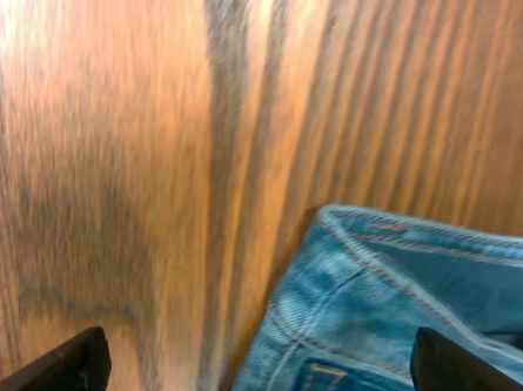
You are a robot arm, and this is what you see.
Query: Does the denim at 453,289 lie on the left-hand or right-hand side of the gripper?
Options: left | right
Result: right
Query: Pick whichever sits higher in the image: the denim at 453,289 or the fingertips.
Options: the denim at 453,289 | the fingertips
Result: the denim at 453,289
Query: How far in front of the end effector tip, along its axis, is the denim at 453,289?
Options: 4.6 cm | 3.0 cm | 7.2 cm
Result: 4.6 cm
